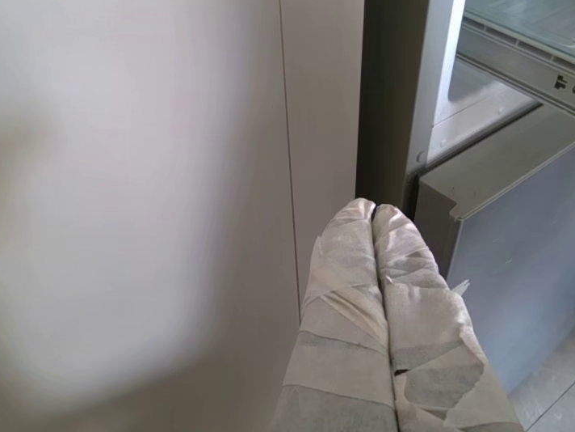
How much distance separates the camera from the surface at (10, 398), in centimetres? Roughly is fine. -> ~36cm.
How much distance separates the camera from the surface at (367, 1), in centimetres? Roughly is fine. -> ~38cm.
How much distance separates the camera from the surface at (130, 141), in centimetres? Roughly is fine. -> ~29cm.
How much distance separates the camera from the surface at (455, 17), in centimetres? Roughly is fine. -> ~39cm.
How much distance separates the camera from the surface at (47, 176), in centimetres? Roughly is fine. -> ~28cm.
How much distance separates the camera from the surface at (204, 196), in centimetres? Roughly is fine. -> ~33cm.
